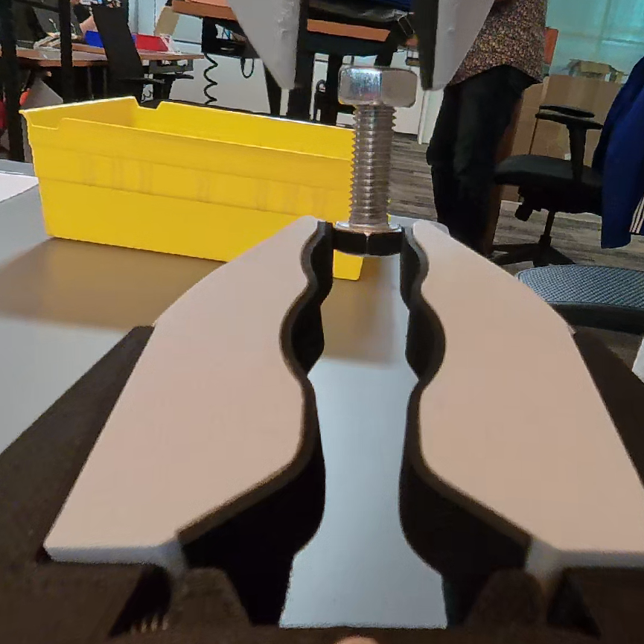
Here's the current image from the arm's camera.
How far does the camera sit from the spot at (x=157, y=362)?

9.1 cm

Say the depth of the yellow bin at (x=187, y=172).

46.9 cm

Give me the depth of the steel bolt at (x=371, y=172).

13.0 cm

Distance of the spot at (x=20, y=344) relative to the steel bolt at (x=371, y=172)?

29.7 cm

hey which is further back, the spot at (x=80, y=315) or the hex nut at (x=366, y=240)

the spot at (x=80, y=315)

distance the hex nut at (x=366, y=240) and the yellow bin at (x=187, y=172)

37.0 cm

